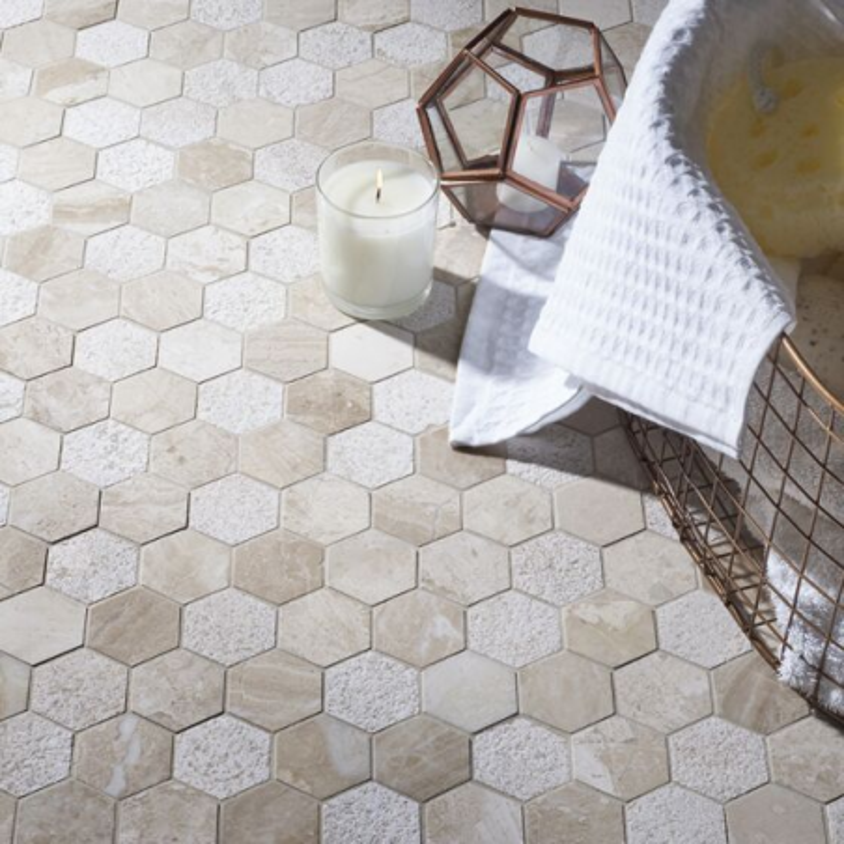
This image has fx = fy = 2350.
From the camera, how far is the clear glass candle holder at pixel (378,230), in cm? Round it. 130 cm.
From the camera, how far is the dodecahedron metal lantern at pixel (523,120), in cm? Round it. 136 cm.
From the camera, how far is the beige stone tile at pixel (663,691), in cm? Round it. 122 cm.
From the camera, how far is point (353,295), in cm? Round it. 135 cm.
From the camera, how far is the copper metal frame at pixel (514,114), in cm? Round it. 133 cm.
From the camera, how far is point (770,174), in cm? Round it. 126 cm.
